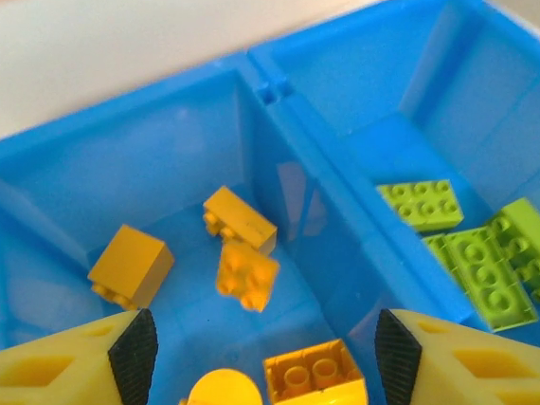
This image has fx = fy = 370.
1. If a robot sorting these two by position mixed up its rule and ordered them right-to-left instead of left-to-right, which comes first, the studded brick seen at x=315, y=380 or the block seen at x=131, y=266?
The studded brick
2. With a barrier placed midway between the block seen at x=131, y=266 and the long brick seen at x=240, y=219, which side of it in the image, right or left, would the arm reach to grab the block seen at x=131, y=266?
Left
